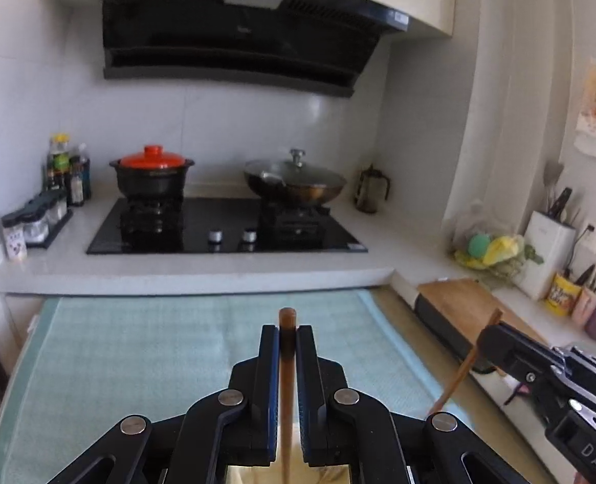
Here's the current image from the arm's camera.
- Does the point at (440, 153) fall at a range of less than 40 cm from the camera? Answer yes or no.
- No
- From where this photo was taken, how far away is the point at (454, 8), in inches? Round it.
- 30 in
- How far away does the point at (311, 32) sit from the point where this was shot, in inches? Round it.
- 33 in
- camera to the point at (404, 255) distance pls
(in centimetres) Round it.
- 91 cm
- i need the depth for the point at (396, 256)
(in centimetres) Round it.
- 89 cm
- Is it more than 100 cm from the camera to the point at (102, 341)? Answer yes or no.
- No
